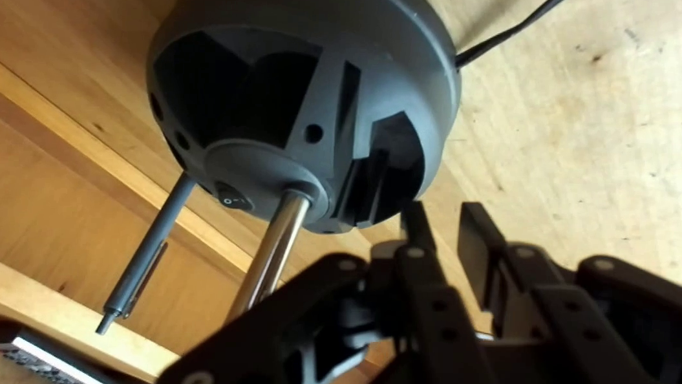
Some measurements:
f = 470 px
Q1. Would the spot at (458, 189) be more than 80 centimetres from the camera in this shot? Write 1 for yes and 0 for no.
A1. 0

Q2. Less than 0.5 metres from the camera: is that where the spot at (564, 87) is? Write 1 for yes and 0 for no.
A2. 1

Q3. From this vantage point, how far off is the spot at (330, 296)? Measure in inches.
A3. Its depth is about 4.3 inches.

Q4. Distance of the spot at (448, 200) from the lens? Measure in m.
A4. Maybe 0.351 metres.

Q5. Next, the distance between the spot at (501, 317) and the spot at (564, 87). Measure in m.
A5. Estimated: 0.163 metres.

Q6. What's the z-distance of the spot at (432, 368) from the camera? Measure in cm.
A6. Roughly 7.7 centimetres from the viewpoint.

